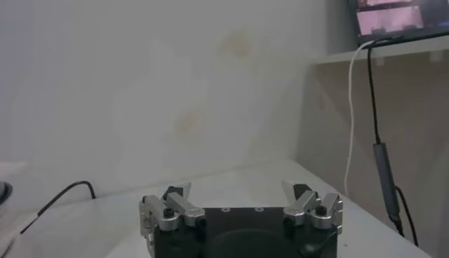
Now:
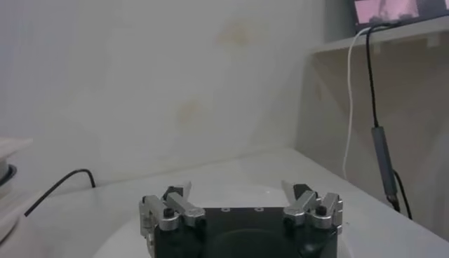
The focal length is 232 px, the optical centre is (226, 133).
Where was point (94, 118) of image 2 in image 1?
[95, 130]
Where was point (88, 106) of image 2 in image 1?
[89, 119]
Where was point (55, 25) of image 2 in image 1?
[58, 39]
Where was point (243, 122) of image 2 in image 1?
[244, 133]
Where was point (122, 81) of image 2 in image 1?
[123, 94]
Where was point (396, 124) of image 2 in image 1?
[400, 135]
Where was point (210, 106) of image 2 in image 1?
[210, 118]
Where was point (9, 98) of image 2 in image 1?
[12, 110]
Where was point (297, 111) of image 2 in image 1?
[298, 122]
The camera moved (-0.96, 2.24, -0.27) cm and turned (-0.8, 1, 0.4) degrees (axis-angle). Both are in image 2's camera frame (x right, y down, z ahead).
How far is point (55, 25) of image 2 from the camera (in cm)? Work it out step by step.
In image 1: (58, 39)
Lens distortion: small
Corrected for the turn = (58, 39) rotated by (0.8, -1, -0.4) degrees = (50, 35)
Parallax in y = 35 − 25 = 10 px
Pixels from centre = 35 − 133 = -98 px
Depth = (focal length × move down − pixels from centre × move ahead) / parallax = (232 × 2.24 − (-98) × (-0.27)) / 10 = (519.68 − 26.46) / 10 = 493.22 / 10 = 49.3 cm
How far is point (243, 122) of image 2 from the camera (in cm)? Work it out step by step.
In image 1: (244, 133)
Lens distortion: small
Corrected for the turn = (244, 133) rotated by (0.8, -1, -0.4) degrees = (240, 130)
Parallax in y = 130 − 122 = 8 px, too small to triangulate
Depth ≈ 63.0 cm
